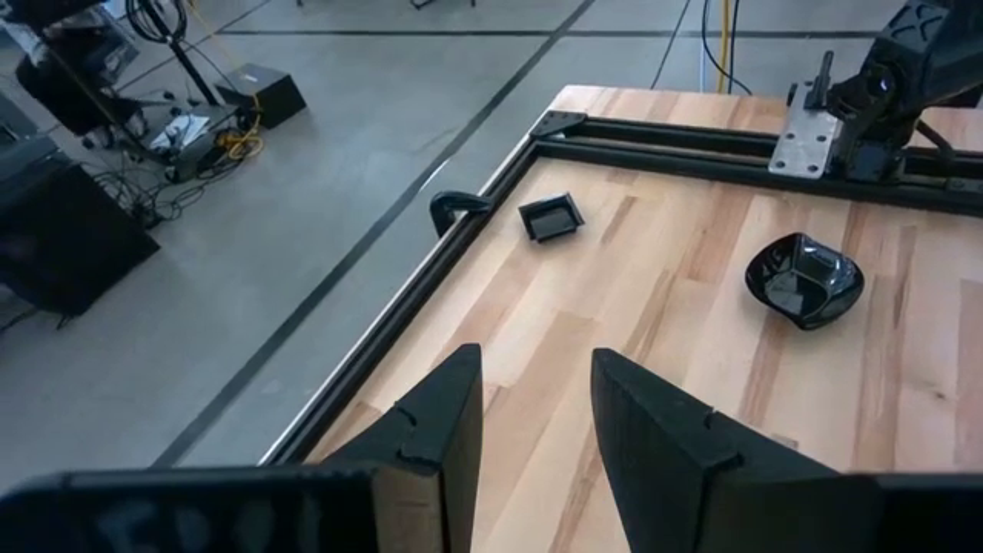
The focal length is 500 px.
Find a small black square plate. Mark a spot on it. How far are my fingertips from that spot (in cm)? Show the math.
Where the fingertips would meet: pixel (541, 367), depth ≈ 11.0 cm
Small black square plate: pixel (550, 215), depth ≈ 57.1 cm
Forward = object depth - fingertip depth = 57.1 - 11.0 = 46.1 cm
Right of the fingertips ≈ 5.3 cm
Down from the fingertips ≈ -9.4 cm
Total distance = sqrt(forward^2 + right^2 + down^2) = sqrt(46.1^2 + 5.3^2 + (-9.4)^2) = 47.3 cm
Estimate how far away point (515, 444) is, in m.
0.410
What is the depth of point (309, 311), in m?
1.874
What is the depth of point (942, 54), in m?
0.381
